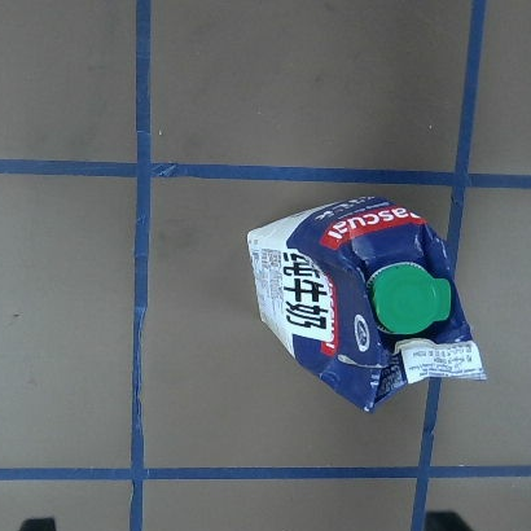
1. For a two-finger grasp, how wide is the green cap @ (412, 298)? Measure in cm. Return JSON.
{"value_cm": 3.4}
